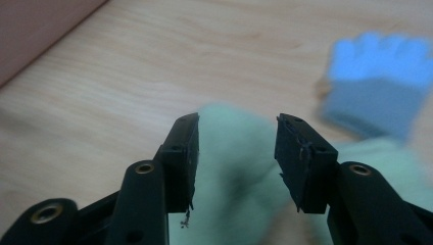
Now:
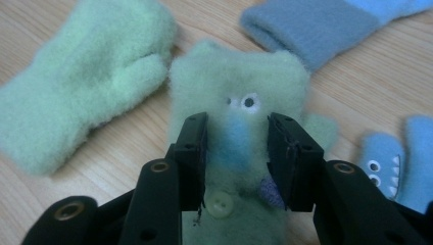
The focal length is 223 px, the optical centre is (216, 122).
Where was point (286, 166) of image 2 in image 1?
on the gripper
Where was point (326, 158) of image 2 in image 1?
on the gripper
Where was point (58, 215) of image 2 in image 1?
on the gripper
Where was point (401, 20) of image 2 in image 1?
out of view
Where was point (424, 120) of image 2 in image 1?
out of view
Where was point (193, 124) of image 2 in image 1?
on the gripper
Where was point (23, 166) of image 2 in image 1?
out of view
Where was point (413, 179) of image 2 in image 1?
out of view
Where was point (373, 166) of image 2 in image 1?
out of view
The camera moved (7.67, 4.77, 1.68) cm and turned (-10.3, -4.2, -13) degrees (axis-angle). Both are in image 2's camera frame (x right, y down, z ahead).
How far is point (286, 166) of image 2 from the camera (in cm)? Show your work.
In image 1: it moves with the camera, so can't triangulate
Estimated depth ≈ 7.4 cm
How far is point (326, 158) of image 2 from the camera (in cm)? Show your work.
In image 1: it moves with the camera, so can't triangulate
Estimated depth ≈ 11.7 cm
